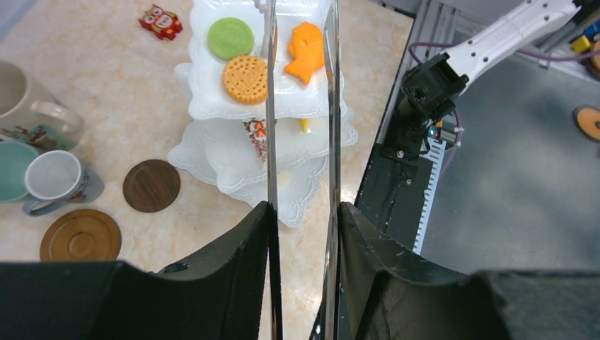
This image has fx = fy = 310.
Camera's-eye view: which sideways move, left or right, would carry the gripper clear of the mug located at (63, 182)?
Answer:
Right.
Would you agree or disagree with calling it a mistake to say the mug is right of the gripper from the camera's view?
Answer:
Agree.
